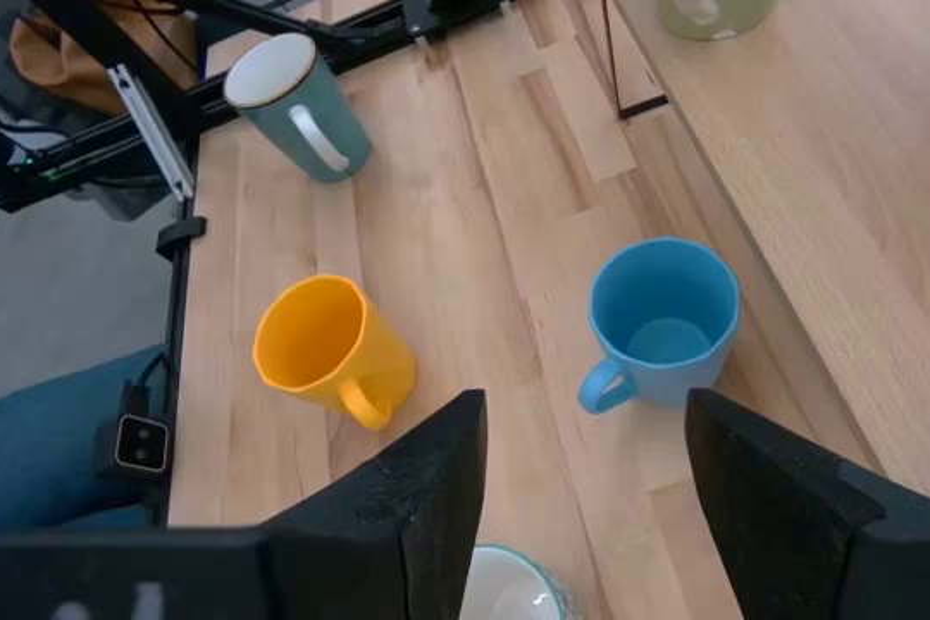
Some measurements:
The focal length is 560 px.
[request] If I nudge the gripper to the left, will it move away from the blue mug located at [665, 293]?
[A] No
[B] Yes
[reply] [B] Yes
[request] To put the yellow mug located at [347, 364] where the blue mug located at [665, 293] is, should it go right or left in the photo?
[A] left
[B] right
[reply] [B] right
